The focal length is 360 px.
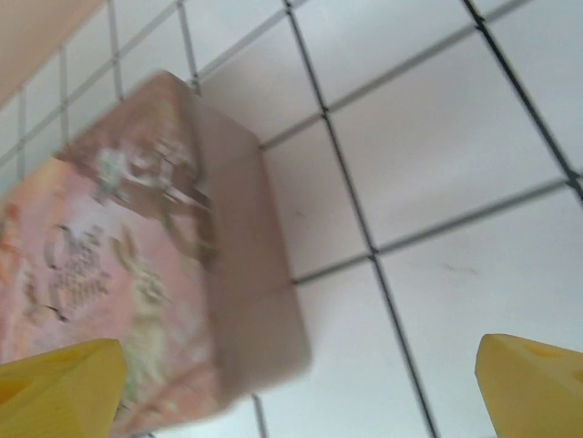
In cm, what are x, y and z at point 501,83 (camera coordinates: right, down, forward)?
(11.0, -7.3, 18.7)

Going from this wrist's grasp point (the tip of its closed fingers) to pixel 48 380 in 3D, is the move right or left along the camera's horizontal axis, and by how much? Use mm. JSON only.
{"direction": "left", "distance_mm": 49}

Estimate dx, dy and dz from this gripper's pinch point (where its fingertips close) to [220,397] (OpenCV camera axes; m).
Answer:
(-0.030, 0.034, 0.047)

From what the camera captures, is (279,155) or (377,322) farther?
(279,155)

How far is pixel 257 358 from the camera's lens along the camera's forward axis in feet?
0.547

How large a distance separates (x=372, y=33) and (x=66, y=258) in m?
0.237

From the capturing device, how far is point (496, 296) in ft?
0.557

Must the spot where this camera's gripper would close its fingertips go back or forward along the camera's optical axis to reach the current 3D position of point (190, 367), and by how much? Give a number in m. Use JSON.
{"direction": "forward", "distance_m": 0.054}

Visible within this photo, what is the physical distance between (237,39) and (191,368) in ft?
0.844

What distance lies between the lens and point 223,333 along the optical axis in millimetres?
153

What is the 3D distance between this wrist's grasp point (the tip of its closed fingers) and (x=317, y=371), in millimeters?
126

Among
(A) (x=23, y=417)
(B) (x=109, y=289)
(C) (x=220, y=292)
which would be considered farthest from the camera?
(B) (x=109, y=289)

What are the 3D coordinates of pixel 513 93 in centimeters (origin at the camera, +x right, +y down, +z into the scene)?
(11.4, -6.6, 18.3)

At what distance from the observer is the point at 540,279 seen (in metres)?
0.162

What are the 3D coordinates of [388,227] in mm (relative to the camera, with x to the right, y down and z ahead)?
(55, 3, 202)

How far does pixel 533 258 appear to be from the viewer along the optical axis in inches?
6.51

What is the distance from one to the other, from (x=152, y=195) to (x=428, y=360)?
0.162 metres

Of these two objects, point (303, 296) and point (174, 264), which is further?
point (303, 296)

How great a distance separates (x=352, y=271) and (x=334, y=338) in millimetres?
40

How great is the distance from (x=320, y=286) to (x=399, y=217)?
0.202ft

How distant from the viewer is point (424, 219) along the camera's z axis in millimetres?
193

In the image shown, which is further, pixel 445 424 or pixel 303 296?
pixel 303 296

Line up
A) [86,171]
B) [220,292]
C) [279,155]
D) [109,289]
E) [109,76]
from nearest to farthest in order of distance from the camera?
1. [220,292]
2. [109,289]
3. [86,171]
4. [279,155]
5. [109,76]

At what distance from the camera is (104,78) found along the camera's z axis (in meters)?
0.391

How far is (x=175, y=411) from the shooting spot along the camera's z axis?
0.147 m

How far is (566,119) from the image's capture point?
0.169 m

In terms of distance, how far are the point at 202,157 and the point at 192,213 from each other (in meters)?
0.037
